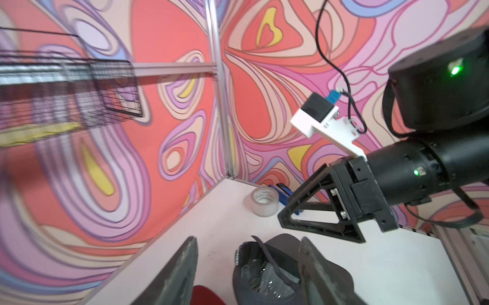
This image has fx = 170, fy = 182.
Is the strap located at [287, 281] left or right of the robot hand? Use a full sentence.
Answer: In the photo, the strap located at [287, 281] is found to the right of the gripper.
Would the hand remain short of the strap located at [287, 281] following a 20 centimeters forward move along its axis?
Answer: no
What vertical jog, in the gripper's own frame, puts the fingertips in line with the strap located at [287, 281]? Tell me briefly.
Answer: Move the gripper 24.0 centimeters down.
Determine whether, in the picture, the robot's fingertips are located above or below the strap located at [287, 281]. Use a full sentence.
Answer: The robot's fingertips appear above the strap located at [287, 281] in the picture.
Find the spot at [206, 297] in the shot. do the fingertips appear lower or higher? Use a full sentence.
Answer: The fingertips are higher in the shot.
